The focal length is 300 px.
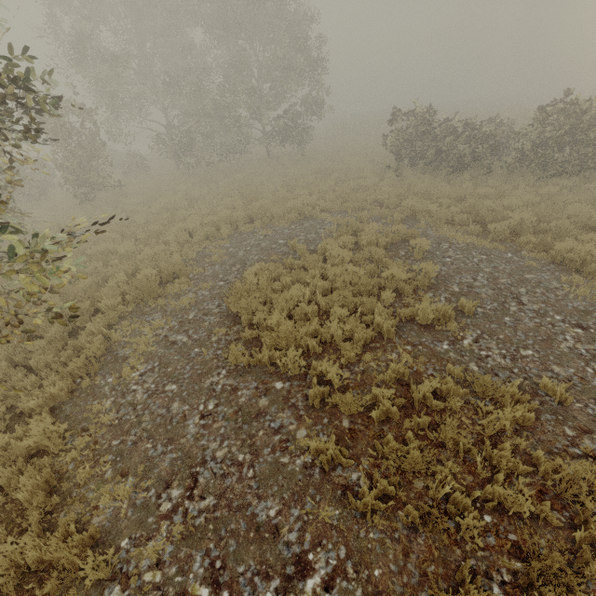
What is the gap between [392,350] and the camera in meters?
6.23

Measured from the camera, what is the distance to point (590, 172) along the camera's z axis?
1296 centimetres

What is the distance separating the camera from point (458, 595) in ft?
9.72

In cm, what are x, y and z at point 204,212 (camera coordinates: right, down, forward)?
(-471, -428, 1498)

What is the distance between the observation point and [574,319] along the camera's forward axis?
21.2 feet

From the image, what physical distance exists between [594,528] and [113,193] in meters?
23.4

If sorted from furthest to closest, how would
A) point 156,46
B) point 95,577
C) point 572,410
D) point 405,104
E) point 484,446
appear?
point 405,104 > point 156,46 > point 572,410 > point 484,446 > point 95,577

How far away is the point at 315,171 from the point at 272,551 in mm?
19825

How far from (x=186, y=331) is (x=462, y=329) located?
6.46 meters

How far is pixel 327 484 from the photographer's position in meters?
4.21

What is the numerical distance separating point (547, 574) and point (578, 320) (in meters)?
5.40

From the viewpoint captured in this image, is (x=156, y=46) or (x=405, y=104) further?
(x=405, y=104)

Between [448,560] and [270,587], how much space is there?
2.06m

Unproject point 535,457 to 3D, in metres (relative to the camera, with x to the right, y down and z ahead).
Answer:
(3.31, 2.23, 4.16)

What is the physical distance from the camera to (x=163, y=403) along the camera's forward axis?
567 cm

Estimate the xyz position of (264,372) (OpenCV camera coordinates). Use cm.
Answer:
(-69, 153, 607)

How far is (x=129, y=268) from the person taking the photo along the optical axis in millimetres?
10258

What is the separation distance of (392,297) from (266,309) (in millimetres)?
3163

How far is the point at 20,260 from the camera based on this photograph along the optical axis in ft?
13.1

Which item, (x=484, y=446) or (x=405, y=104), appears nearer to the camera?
(x=484, y=446)

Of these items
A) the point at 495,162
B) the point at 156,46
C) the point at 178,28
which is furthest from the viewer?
the point at 156,46

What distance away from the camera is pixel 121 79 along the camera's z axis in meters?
19.5

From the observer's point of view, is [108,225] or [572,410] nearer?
[572,410]
